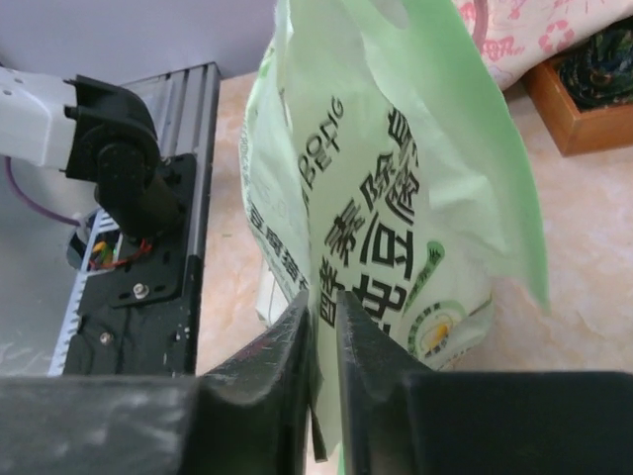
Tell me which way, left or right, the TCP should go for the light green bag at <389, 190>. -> right
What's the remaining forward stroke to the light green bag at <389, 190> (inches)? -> 1.4
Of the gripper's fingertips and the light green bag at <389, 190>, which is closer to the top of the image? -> the light green bag at <389, 190>
